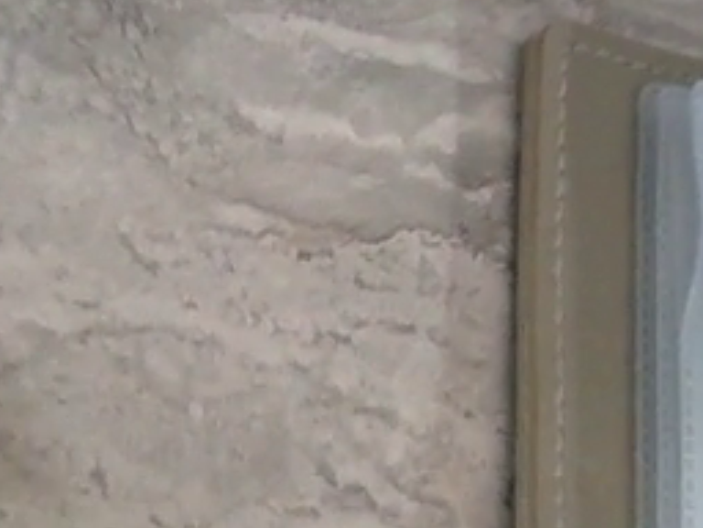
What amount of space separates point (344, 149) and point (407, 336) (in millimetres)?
21

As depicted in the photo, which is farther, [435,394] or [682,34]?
[682,34]

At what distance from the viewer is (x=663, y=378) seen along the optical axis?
5.01 inches

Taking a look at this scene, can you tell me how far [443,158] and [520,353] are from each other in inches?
0.94

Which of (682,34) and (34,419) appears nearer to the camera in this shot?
(34,419)

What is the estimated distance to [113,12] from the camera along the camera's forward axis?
11.0cm

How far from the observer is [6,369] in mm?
97

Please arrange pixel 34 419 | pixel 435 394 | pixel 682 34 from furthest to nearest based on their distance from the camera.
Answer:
pixel 682 34 → pixel 435 394 → pixel 34 419

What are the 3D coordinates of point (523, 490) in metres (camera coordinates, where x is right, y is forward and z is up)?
(0.019, 0.122, -0.026)

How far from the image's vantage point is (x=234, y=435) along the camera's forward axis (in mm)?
107

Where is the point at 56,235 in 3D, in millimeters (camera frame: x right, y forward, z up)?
(-28, 102, 3)

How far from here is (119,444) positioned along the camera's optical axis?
0.101 m

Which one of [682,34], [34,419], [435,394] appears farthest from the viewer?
[682,34]

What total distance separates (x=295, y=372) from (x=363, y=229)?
18 millimetres

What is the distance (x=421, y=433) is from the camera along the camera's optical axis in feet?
0.386

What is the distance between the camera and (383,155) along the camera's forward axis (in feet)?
0.402

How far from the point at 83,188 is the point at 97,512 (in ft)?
0.102

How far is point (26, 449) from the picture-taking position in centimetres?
9.7

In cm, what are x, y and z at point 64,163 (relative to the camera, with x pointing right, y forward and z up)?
(-2.8, 10.4, 0.9)

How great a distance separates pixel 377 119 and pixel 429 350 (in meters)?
0.026

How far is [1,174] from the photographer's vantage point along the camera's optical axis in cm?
10.1

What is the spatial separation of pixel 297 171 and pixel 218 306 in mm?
18

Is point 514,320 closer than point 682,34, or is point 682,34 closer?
point 514,320
